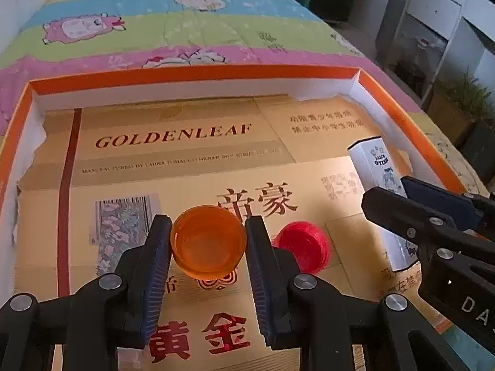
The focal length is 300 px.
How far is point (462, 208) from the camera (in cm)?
11.8
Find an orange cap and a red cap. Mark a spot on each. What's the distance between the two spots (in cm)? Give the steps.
Orange cap: at (206, 235), depth ≈ 12.1 cm
Red cap: at (304, 239), depth ≈ 15.3 cm
Difference across the image ≈ 5.4 cm
Depth difference = 15.3 − 12.1 = 3.2 cm
Total distance = √(difference across the image² + depth difference²) = √(5.4² + 3.2²) = 6.3 cm
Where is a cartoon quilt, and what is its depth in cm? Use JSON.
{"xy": [136, 23], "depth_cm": 38.3}
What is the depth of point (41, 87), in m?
0.207
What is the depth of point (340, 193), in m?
0.186
